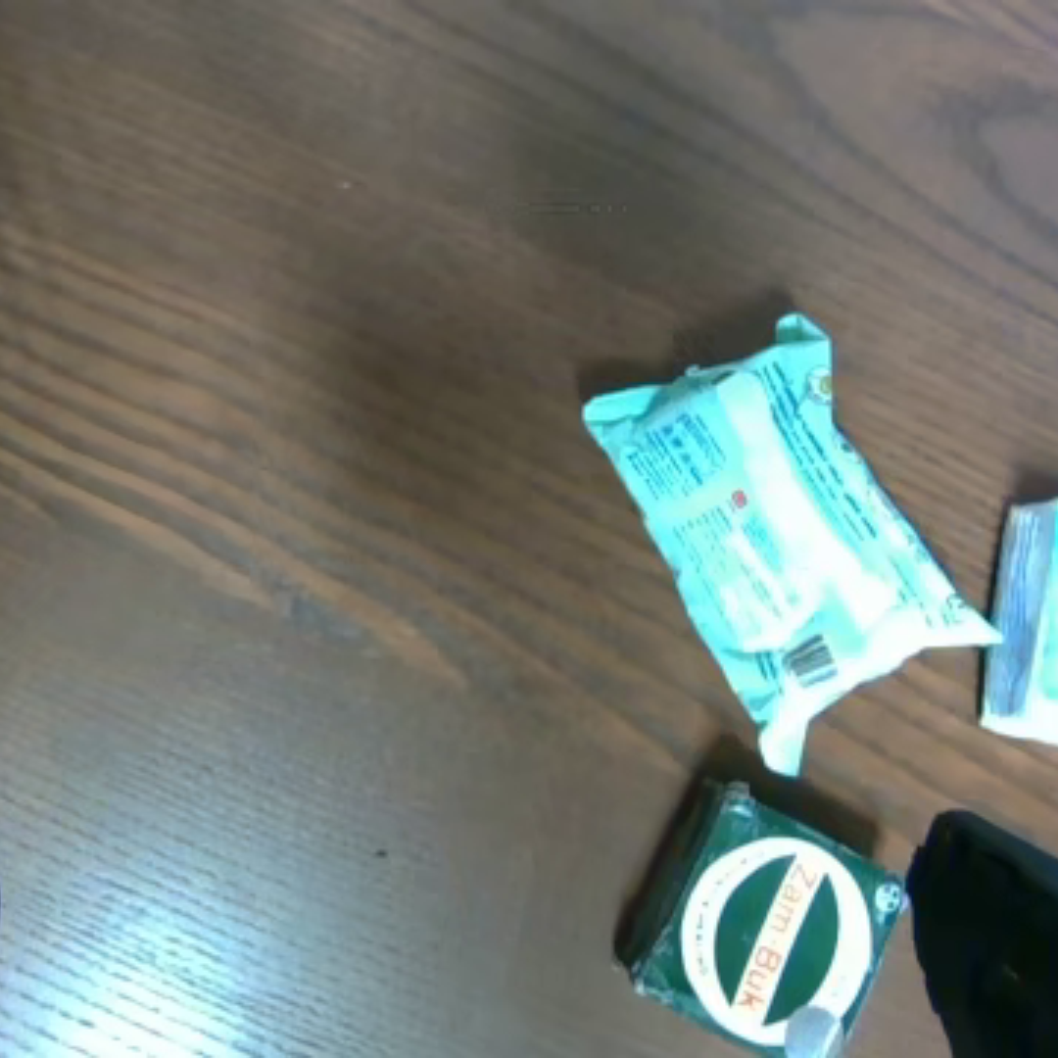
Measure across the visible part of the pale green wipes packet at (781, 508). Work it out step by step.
Physical span ≈ 10.0 cm
Endpoints: (707, 369), (871, 678)
Span in pixels = sqrt((871 - 707)^2 + (678 - 369)^2) = 350 px
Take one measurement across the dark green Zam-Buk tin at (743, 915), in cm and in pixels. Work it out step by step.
Physical span ≈ 6.6 cm
Endpoints: (655, 870), (872, 983)
Span in pixels = sqrt((872 - 655)^2 + (983 - 870)^2) = 245 px
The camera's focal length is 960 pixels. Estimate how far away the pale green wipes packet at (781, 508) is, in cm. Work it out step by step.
Depth = focal length * physical span / span in pixels = 960 * 10.0 / 350 = 27.4 cm
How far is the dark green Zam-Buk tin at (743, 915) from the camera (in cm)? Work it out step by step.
Depth = focal length * physical span / span in pixels = 960 * 6.6 / 245 = 25.9 cm
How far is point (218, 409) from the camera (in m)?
0.299
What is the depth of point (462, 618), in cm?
29.7
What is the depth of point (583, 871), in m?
0.290
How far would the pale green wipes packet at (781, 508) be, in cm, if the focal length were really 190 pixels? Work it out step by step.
Depth = focal length * physical span / span in pixels = 190 * 10.0 / 350 = 5.4 cm
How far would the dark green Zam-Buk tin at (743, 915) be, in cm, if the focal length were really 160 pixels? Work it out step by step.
Depth = focal length * physical span / span in pixels = 160 * 6.6 / 245 = 4.3 cm
